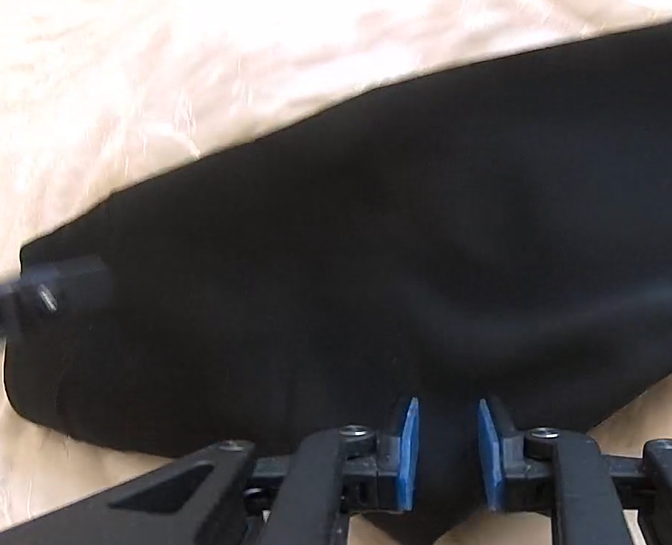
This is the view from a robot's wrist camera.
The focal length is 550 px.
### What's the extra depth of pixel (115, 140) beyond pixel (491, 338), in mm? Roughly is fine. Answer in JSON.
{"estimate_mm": 190}

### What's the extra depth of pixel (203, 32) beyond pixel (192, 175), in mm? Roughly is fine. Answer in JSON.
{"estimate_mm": 92}

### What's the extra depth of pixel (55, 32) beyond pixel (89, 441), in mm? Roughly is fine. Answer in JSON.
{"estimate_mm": 286}

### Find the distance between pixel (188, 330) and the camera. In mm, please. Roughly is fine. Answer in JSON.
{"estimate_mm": 256}

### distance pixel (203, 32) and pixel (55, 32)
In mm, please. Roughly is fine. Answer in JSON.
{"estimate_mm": 325}

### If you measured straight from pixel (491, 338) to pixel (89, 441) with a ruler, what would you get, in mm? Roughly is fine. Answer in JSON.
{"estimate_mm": 224}

